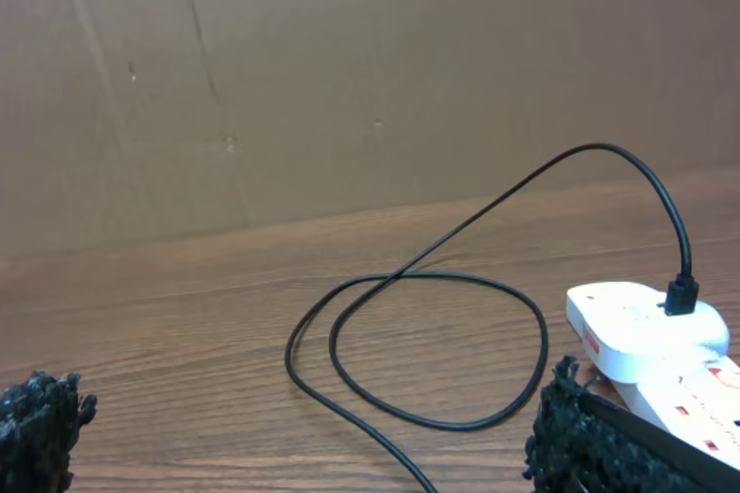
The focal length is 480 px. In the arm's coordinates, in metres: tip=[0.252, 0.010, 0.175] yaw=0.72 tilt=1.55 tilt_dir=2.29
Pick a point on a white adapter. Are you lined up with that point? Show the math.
White adapter: at (643, 344)
Going straight down, the gripper lands: below the image
Offset right in the image: about 0.165 m
Offset up in the image: about 0.143 m
Image right, in the arm's axes = (cos(yaw), sin(yaw)) = (cos(0.72), sin(0.72)) = (0.752, 0.659)
Image up, in the arm's axes = (-sin(yaw), cos(yaw)) = (-0.659, 0.752)
Move = offset right * image right + offset up * image up = 0.165 * (0.752, 0.659) + 0.143 * (-0.659, 0.752) = (0.030, 0.216) m
New position = tip + move = (0.252, 0.010) + (0.030, 0.216) = (0.282, 0.226) m
Distance to move = sqrt(0.030^2 + 0.216^2) = 0.218 m
Lined up (within 0.02 m)? 0.218 >= 0.02, so no
